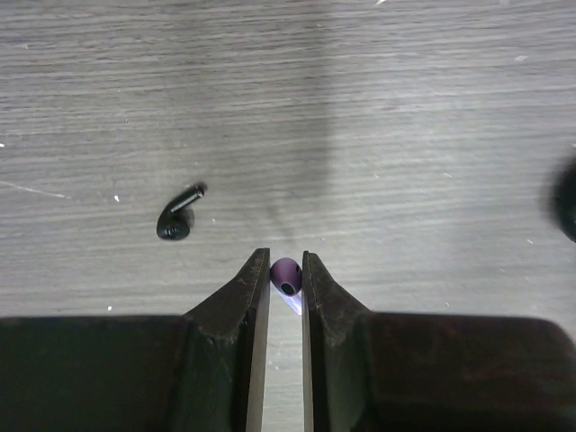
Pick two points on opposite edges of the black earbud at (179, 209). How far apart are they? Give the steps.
Real size ≈ 2.7 cm
Edges: (168, 239), (188, 189)
Size in pixels = sqrt((188 - 168)^2 + (239 - 189)^2) = 54 px
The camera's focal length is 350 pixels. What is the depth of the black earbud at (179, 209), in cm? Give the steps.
Distance from the camera = focal length * real size / size in pixels = 350 * 2.7 / 54 = 17.5 cm
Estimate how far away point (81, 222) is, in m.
0.182
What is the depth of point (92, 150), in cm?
16.5
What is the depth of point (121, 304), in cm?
20.6
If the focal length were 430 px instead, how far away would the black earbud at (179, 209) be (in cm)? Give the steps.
Distance from the camera = focal length * real size / size in pixels = 430 * 2.7 / 54 = 21.5 cm
